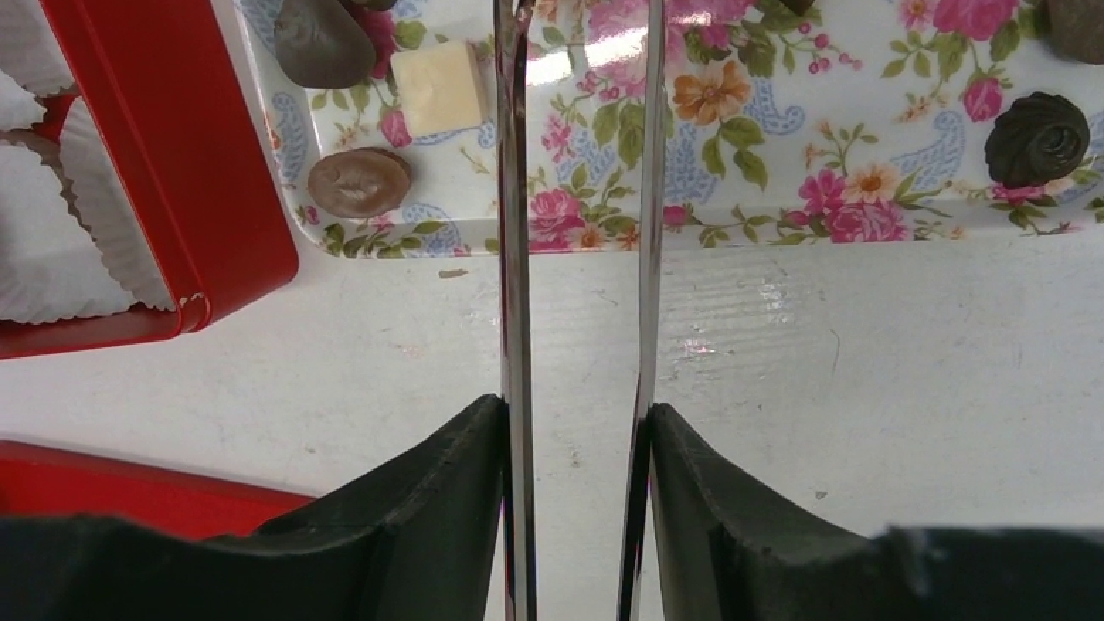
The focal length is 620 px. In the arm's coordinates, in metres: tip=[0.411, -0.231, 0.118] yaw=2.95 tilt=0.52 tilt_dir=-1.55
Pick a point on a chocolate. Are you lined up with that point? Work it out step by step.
Chocolate: pixel (1036, 145)
Going straight down, the gripper lands at: (618, 291)
Offset right in the image ~ 0.132 m
Offset up in the image ~ 0.059 m
Image right, in the arm's axes = (cos(yaw), sin(yaw)) = (cos(2.95), sin(2.95)) = (-0.982, 0.190)
Image up, in the arm's axes = (-sin(yaw), cos(yaw)) = (-0.190, -0.982)
Move = offset right * image right + offset up * image up = 0.132 * (-0.982, 0.190) + 0.059 * (-0.190, -0.982) = (-0.141, -0.033) m
Goal = tip + move = (0.411, -0.231) + (-0.141, -0.033) = (0.270, -0.264) m
Distance to move = sqrt((-0.141)**2 + (-0.033)**2) = 0.145 m
Lined up (within 0.02 m)? 0.145 >= 0.02, so no
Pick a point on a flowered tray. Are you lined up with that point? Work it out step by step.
Flowered tray: pixel (836, 102)
Going straight down, the gripper lands at: (618, 291)
Offset right in the image ~ 0.074 m
Offset up in the image ~ 0.071 m
Image right, in the arm's axes = (cos(yaw), sin(yaw)) = (cos(2.95), sin(2.95)) = (-0.982, 0.190)
Image up, in the arm's axes = (-sin(yaw), cos(yaw)) = (-0.190, -0.982)
Move = offset right * image right + offset up * image up = 0.074 * (-0.982, 0.190) + 0.071 * (-0.190, -0.982) = (-0.086, -0.056) m
Goal = tip + move = (0.411, -0.231) + (-0.086, -0.056) = (0.325, -0.287) m
Distance to move = sqrt((-0.086)**2 + (-0.056)**2) = 0.103 m
Lined up (within 0.02 m)? 0.103 >= 0.02, so no
